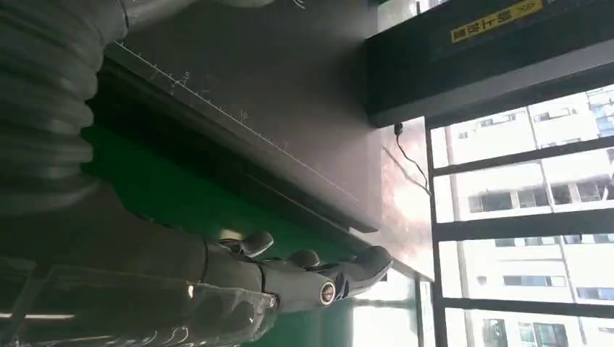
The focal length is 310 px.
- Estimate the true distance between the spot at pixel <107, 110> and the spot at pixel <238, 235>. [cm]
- 14.7cm
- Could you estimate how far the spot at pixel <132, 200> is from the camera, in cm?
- 21.3cm
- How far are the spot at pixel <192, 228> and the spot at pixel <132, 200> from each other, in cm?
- 5.2cm
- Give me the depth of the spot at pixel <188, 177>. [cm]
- 25.1cm
